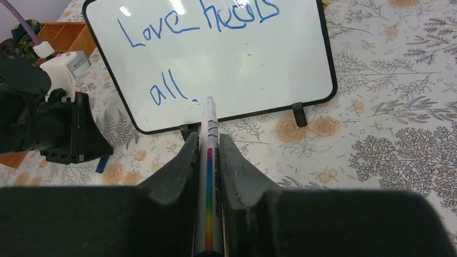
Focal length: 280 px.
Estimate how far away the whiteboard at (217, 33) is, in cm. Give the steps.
True size: about 29.5 cm
Edges: (103, 55), (322, 14)
Size in the image = sqrt((322 - 103)^2 + (55 - 14)^2) = 223 px
Depth = focal length * true size / size in the image = 280 * 29.5 / 223 = 37.0 cm
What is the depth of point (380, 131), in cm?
33.2
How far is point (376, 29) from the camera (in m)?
0.404
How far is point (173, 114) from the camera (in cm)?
41.0
